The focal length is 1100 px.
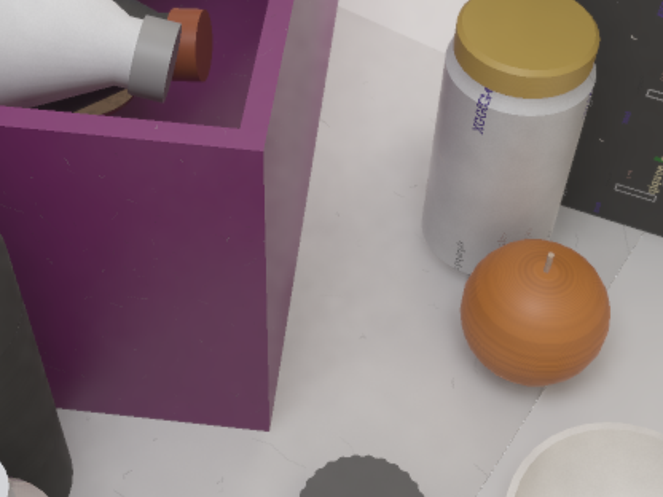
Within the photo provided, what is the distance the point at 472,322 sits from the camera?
460 millimetres

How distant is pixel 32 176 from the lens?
354mm

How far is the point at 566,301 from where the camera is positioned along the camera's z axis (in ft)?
1.460

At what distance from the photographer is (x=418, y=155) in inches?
22.48

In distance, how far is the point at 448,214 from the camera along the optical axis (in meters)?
0.495

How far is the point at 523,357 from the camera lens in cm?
44.9

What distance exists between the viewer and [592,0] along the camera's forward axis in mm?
457

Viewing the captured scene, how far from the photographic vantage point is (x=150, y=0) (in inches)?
25.17
